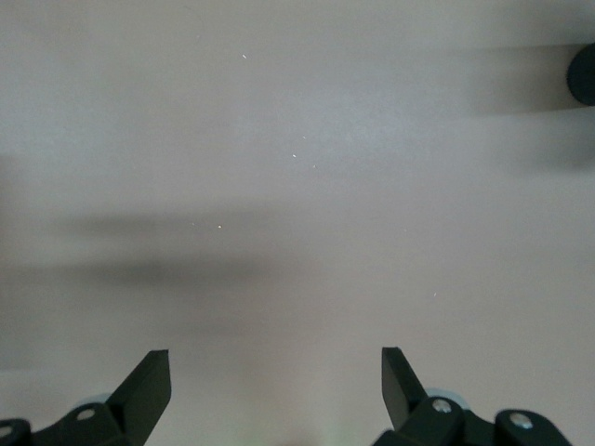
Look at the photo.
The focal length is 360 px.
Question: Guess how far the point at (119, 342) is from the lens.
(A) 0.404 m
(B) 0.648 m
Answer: B

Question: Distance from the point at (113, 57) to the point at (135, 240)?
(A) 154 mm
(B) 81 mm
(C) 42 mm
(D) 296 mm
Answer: D

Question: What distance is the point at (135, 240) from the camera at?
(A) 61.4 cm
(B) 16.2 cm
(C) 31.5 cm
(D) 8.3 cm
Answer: A

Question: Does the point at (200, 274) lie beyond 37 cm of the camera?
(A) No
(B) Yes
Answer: B

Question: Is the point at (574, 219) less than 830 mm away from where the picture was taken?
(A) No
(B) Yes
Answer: B

